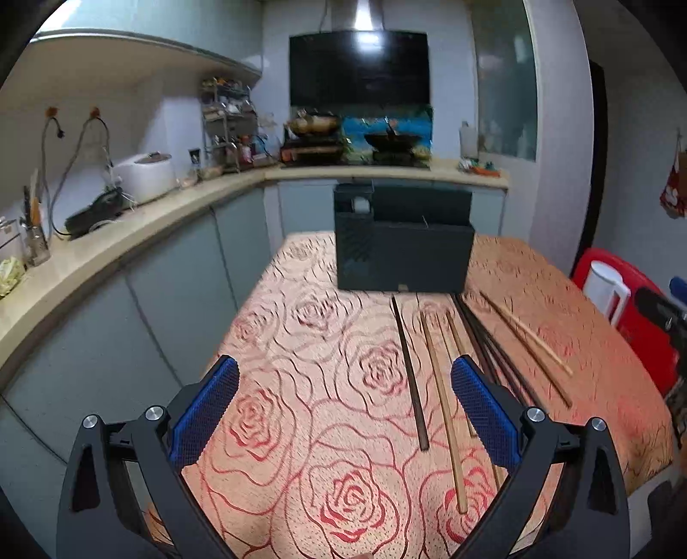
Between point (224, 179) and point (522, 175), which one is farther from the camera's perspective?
point (224, 179)

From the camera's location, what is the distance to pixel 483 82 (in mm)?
1088

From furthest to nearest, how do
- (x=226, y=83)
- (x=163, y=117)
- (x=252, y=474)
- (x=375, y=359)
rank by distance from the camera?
(x=226, y=83), (x=163, y=117), (x=375, y=359), (x=252, y=474)

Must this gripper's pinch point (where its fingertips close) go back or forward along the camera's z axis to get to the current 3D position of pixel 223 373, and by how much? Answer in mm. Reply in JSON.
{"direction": "back", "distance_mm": 36}

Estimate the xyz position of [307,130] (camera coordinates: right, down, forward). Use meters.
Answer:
(-0.189, -0.813, 1.219)

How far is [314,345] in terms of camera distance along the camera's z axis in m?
0.32

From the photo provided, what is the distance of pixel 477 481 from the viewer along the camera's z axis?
6.22 inches

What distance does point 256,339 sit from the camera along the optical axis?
1.094ft

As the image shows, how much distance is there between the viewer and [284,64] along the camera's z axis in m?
1.28

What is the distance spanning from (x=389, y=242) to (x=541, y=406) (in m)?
0.30

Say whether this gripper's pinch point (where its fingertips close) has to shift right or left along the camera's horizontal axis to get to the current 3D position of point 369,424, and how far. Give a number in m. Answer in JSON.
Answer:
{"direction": "right", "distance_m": 0.025}

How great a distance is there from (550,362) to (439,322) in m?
0.17

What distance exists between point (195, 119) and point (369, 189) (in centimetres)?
133.3

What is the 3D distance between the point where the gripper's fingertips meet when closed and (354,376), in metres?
0.16

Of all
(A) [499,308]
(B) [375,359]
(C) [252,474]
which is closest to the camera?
(C) [252,474]

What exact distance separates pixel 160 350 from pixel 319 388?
57.6 cm

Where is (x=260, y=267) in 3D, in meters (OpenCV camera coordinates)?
(-0.411, -0.088, 1.274)

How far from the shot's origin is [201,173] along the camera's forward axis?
3.598ft

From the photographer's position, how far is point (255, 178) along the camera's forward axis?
1088 millimetres

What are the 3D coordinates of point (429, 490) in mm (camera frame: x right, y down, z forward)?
(71, 168, 160)

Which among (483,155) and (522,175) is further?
(483,155)

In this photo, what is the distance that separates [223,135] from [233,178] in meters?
0.42

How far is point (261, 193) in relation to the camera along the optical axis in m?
1.21

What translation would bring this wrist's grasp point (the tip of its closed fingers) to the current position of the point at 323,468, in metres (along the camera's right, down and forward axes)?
(-0.016, 0.121, 0.056)

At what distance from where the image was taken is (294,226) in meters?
1.31

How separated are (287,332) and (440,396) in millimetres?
209

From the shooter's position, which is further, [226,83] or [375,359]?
[226,83]
